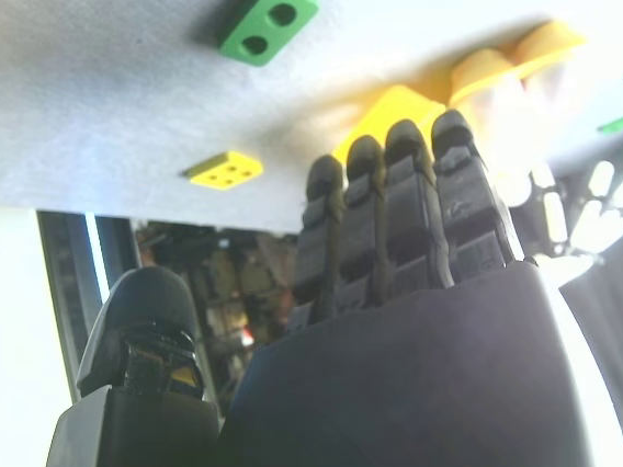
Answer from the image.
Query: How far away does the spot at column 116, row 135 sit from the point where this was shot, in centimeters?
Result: 22.3 cm
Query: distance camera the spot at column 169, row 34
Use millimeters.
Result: 164 mm
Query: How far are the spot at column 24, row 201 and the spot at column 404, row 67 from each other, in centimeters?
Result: 27.0 cm
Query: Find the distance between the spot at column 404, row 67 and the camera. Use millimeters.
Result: 226 mm
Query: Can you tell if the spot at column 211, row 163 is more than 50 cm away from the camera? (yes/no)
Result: No
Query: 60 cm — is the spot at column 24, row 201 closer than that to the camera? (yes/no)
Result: Yes
